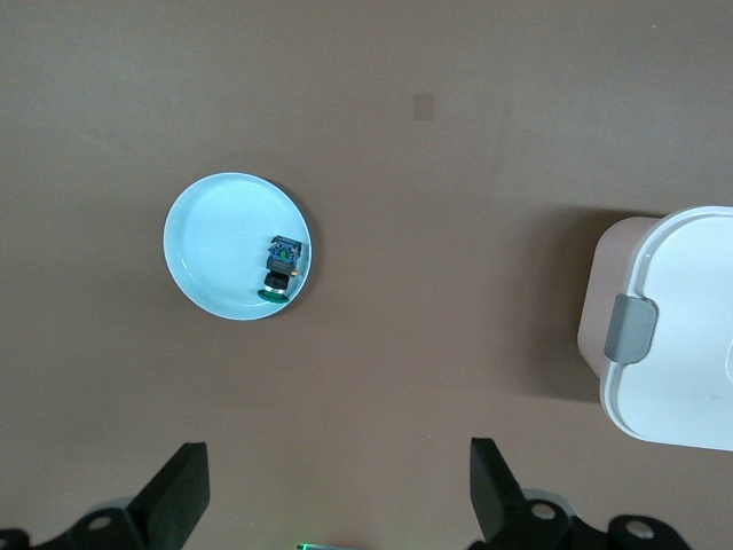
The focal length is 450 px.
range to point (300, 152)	53.2 cm
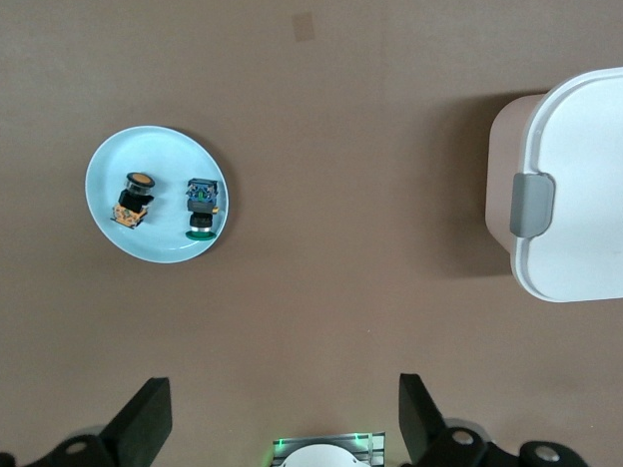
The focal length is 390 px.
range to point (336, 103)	48.7 cm
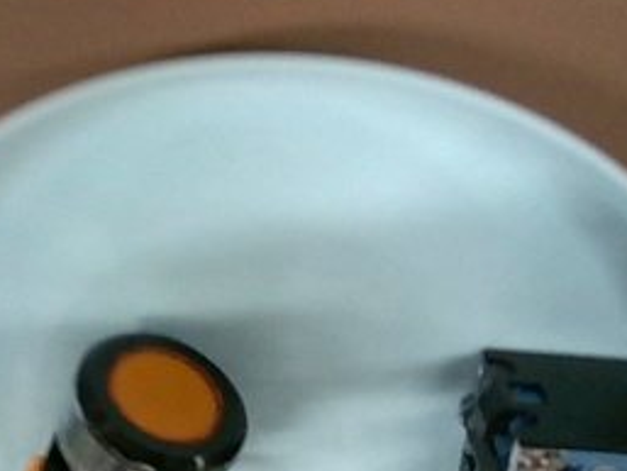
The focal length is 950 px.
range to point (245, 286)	18.3 cm
